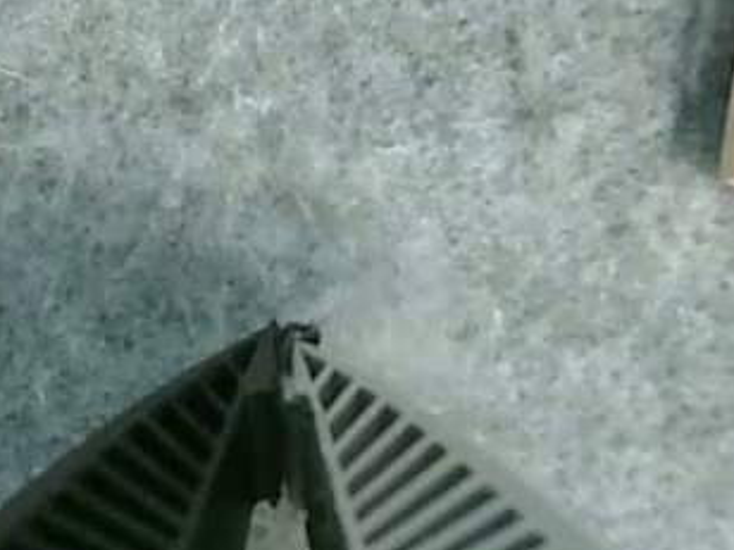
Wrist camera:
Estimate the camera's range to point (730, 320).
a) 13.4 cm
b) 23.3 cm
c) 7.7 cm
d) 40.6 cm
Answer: a
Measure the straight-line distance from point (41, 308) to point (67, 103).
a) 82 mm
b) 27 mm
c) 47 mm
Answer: b
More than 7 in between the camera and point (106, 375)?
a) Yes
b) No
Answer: b
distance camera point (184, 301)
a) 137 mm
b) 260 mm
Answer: a
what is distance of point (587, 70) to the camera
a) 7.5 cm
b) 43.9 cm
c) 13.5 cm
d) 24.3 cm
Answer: c
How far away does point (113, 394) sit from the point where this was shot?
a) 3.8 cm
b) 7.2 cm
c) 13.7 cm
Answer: c
